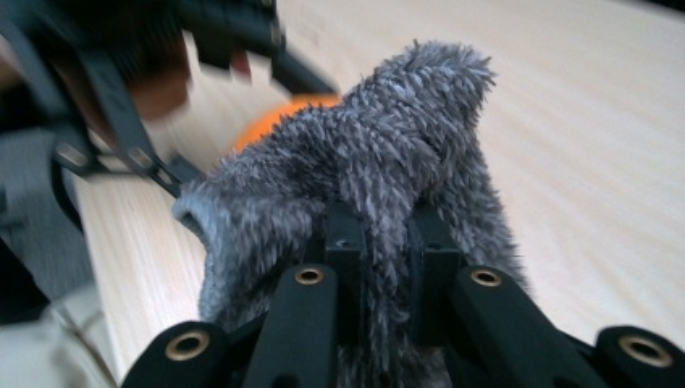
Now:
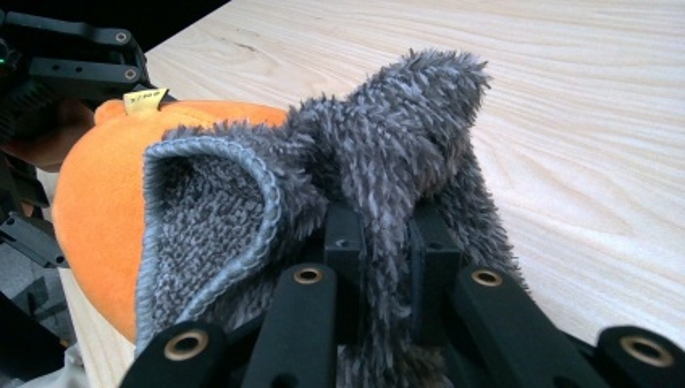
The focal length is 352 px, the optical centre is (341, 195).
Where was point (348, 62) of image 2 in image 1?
hidden
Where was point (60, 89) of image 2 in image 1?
moved
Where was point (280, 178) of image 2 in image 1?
moved
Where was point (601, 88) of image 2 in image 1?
[674, 202]
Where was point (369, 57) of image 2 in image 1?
hidden
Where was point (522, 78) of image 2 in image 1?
[597, 167]
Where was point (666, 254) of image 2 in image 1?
out of view
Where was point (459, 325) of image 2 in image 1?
on the gripper
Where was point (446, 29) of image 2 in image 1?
[525, 87]
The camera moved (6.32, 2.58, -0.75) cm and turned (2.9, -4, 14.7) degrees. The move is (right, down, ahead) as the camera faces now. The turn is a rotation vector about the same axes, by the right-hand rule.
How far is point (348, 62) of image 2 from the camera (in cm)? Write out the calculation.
In image 1: hidden, so can't triangulate
Depth by eye ~ 32.5 cm
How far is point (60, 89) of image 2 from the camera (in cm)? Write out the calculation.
In image 1: it moved, so can't triangulate
Depth by eye ~ 17.0 cm
